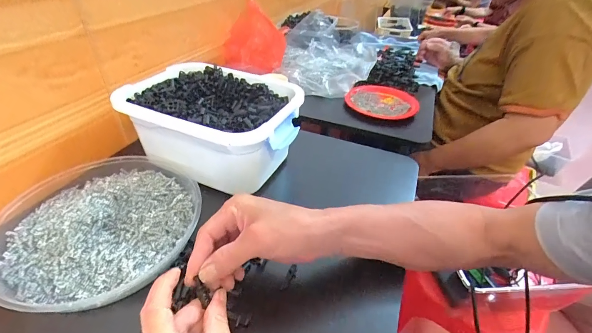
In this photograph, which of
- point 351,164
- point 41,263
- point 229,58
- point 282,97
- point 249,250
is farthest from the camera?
point 229,58

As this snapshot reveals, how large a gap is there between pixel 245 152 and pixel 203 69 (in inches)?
8.76

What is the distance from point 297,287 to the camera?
35.2 centimetres

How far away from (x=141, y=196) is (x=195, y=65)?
0.255 m

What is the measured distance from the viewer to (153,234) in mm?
366

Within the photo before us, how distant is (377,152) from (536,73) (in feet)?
1.164

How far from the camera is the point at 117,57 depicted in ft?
1.616

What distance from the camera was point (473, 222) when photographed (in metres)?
0.349

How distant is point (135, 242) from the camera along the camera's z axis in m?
0.352

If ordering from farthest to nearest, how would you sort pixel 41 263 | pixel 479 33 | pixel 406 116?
pixel 479 33 → pixel 406 116 → pixel 41 263

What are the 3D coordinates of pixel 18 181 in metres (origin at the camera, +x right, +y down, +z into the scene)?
(-0.394, 0.022, 0.427)

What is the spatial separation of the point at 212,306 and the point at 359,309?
178 mm

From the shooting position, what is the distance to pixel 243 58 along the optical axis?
0.753 m

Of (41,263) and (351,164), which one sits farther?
(351,164)

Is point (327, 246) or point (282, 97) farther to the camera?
point (282, 97)

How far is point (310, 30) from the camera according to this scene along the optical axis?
0.841 m

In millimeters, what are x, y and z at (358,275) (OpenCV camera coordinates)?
(75, 130, 359)

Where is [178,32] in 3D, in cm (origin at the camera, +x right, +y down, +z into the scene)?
(-23.6, -26.9, 60.6)

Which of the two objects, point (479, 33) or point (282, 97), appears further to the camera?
point (479, 33)

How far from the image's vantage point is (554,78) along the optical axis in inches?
22.73

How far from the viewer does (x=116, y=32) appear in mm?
463

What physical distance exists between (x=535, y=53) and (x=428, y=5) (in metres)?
2.255

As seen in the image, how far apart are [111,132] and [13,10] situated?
0.646 feet
